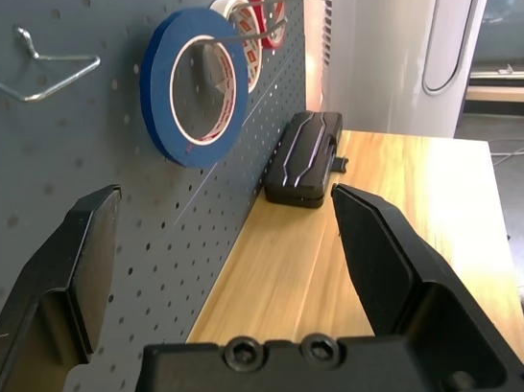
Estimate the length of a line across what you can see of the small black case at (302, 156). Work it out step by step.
True size ≈ 11.5 cm
Endpoints: (276, 152), (345, 164)
Apparent size = √((345 - 276)² + (164 - 152)²) = 70 px
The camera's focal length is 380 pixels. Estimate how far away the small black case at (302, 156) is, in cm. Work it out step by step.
Distance from the camera = focal length × true size / apparent size = 380 × 11.5 / 70 = 62.4 cm
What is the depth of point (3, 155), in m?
0.178
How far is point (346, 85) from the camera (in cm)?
130.0
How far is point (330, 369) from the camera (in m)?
0.060
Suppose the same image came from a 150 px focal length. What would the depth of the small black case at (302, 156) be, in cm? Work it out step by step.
Distance from the camera = focal length × true size / apparent size = 150 × 11.5 / 70 = 24.6 cm
